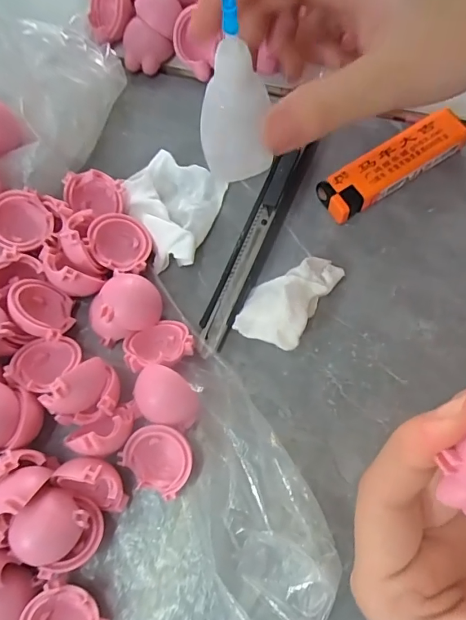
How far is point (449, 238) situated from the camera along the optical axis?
220 millimetres

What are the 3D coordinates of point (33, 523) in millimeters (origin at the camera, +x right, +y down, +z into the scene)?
(-79, 85, 164)

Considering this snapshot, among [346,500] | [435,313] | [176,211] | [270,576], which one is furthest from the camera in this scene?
[176,211]

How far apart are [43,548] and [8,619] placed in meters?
0.028

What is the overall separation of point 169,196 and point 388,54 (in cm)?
11.9

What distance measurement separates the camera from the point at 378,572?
121mm

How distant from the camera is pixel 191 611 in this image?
16.6cm

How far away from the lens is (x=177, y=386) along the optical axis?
181 mm

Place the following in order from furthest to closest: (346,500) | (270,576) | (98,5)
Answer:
(98,5) > (346,500) > (270,576)

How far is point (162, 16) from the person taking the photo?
25.9 cm

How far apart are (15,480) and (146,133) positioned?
194 mm

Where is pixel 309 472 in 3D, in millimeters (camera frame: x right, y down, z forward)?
(35, 74, 185)

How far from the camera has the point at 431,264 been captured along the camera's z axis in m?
0.216

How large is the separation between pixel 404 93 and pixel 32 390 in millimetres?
197

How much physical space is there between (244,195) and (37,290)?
4.56 inches

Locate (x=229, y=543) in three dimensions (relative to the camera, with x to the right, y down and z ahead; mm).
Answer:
(-1, 97, 170)

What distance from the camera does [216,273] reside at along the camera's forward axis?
0.730 feet

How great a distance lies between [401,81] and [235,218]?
0.313 ft

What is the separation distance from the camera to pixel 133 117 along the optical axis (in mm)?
262

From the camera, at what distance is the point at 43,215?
224 mm

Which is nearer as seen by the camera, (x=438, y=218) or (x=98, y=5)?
(x=438, y=218)

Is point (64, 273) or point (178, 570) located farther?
point (64, 273)

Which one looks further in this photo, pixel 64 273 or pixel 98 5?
pixel 98 5
